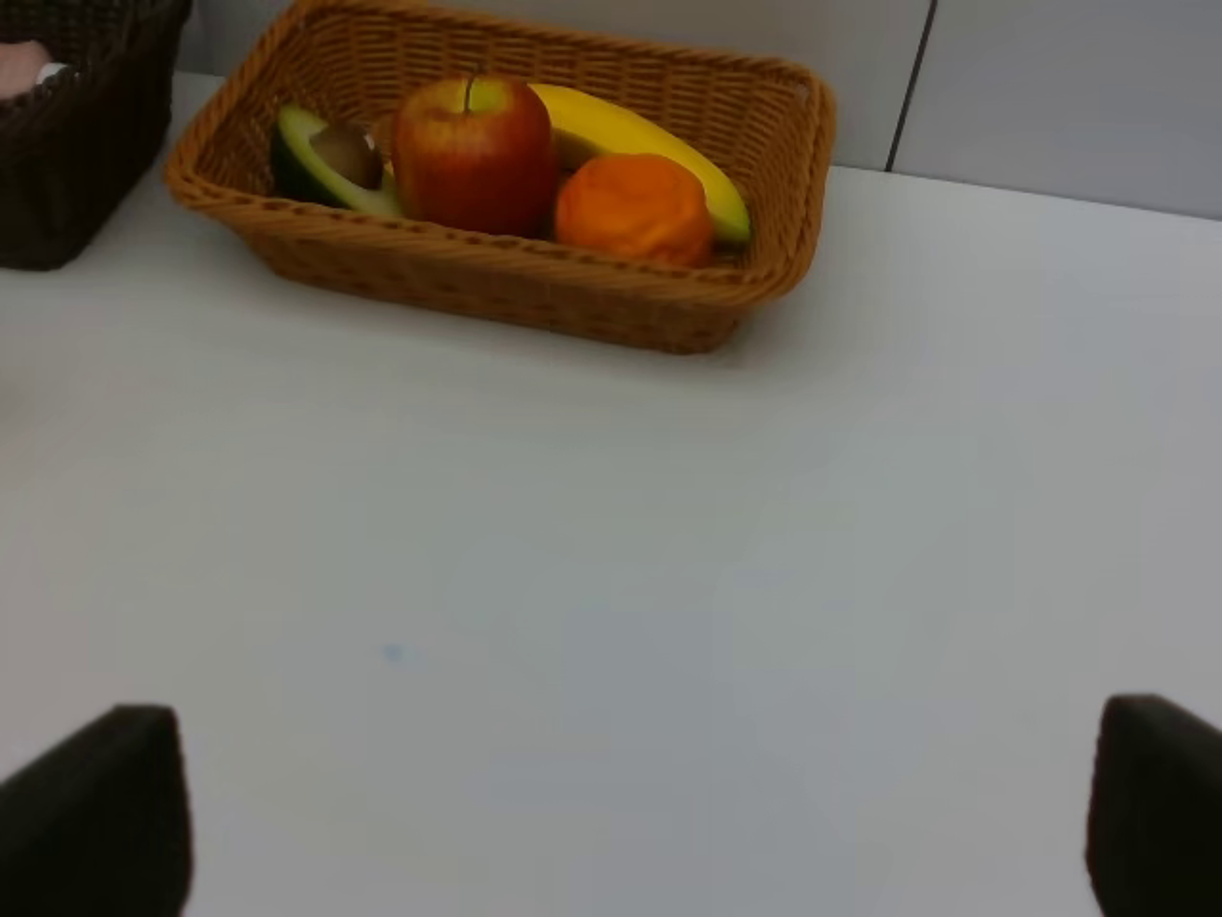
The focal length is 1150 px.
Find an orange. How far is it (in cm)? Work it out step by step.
Pixel: (625, 205)
Edge pixels: (560, 193), (709, 216)
Apparent size = sqrt((709 - 560)^2 + (216 - 193)^2) = 151 px
Physical size: about 7.0 cm
Depth = focal length * physical size / apparent size = 1150 * 7.0 / 151 = 53.3 cm
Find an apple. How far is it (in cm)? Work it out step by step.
Pixel: (472, 151)
Edge pixels: (392, 145), (557, 161)
Apparent size = sqrt((557 - 392)^2 + (161 - 145)^2) = 166 px
Physical size: about 7.8 cm
Depth = focal length * physical size / apparent size = 1150 * 7.8 / 166 = 54.0 cm
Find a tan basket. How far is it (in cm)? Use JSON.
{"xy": [340, 58], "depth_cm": 62.9}
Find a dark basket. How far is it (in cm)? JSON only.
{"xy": [83, 134], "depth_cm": 53.7}
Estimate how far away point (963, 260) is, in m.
0.62
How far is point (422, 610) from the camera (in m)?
0.45
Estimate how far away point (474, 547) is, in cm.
47.4
